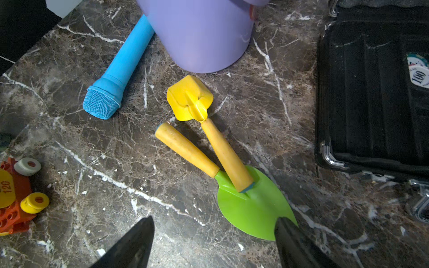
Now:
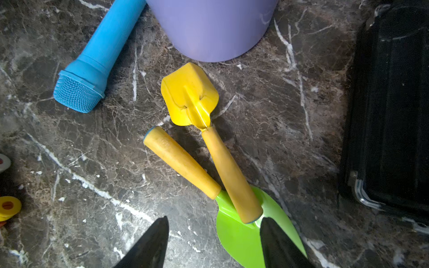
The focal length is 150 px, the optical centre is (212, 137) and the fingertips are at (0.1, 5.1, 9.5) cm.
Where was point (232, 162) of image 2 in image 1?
[227, 144]
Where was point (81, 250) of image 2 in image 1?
[101, 234]
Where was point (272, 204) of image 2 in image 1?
[264, 179]
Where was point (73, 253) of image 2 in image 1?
[94, 238]
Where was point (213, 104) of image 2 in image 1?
[209, 102]
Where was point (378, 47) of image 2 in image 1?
[333, 51]
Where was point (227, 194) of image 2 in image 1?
[225, 172]
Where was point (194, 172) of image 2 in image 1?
[196, 156]
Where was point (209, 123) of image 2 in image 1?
[207, 116]
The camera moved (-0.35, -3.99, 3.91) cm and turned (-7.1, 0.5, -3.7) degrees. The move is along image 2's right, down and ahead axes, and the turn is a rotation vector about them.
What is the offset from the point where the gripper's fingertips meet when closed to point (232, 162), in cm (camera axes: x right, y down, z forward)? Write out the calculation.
Same point in image 1: (227, 144)
Lens distortion: small
With the camera's turn undone = (227, 144) rotated by (7.1, -0.5, 3.7) degrees = (226, 126)
Parallax in y = 126 - 162 = -36 px
Pixels from centre = 126 - 137 = -11 px
Depth = (focal length * move down - pixels from centre * move ahead) / parallax = (150 * (-3.99) - (-11) * 3.91) / (-36) = (-598.5 - (-43.01)) / (-36) = -555.49 / (-36) = 15.4 cm
Right of the camera: about 2.1 cm
Down from the camera: about 2.3 cm
Offset = (right, down, depth) - fingertips = (2.1, 2.3, 15.4) - (0.1, 5.1, 9.5) = (2.0, -2.8, 5.9) cm
Between the fingers? no
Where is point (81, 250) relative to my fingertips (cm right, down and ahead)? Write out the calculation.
Same point in image 1: (101, 234)
Lens distortion: small
With the camera's turn undone = (101, 234) rotated by (7.1, -0.5, 3.7) degrees = (101, 203)
Parallax in y = 203 - 250 = -47 px
Pixels from centre = 203 - 137 = 66 px
Depth = (focal length * move down - pixels from centre * move ahead) / parallax = (150 * (-3.99) - 66 * 3.91) / (-47) = (-598.5 - 258.06) / (-47) = -856.56 / (-47) = 18.2 cm
Right of the camera: about -16.0 cm
Down from the camera: about 12.7 cm
Offset = (right, down, depth) - fingertips = (-16.0, 12.7, 18.2) - (0.1, 5.1, 9.5) = (-16.1, 7.6, 8.7) cm
Between the fingers? no
